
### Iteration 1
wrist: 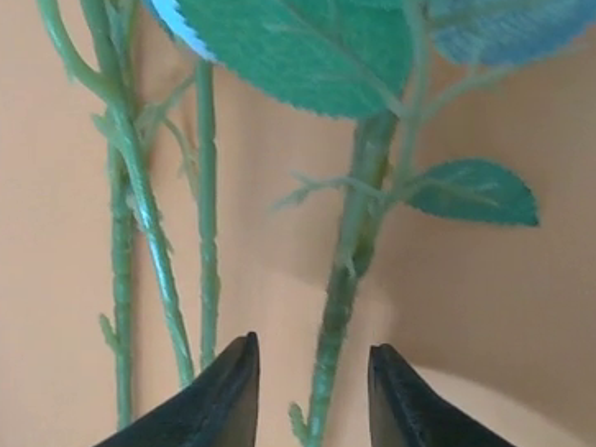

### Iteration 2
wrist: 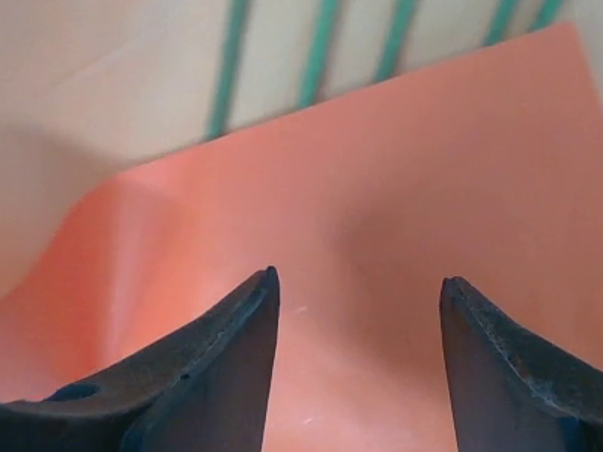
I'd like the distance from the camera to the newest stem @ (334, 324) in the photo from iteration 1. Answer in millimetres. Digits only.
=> 155
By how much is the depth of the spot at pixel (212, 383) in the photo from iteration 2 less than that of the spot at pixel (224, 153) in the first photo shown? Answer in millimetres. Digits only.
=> 77

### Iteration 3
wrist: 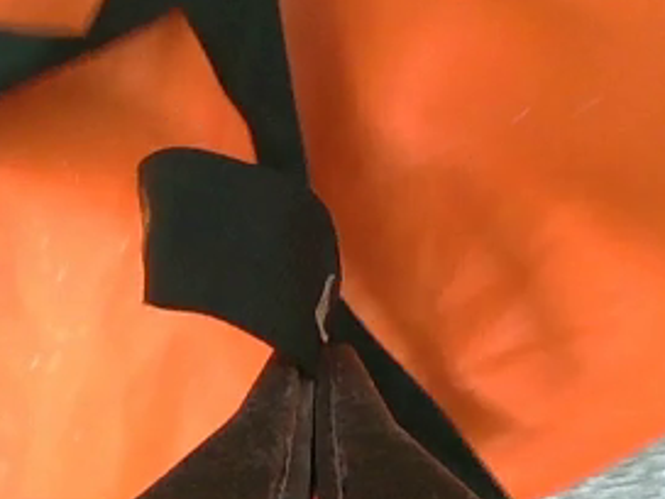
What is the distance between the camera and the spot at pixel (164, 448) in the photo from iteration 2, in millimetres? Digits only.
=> 69
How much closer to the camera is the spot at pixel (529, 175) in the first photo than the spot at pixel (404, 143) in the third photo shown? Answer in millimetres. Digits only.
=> 65
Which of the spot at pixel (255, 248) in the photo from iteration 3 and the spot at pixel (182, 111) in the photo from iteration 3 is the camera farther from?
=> spot at pixel (182, 111) in the photo from iteration 3
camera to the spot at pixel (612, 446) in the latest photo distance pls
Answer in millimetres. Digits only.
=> 193
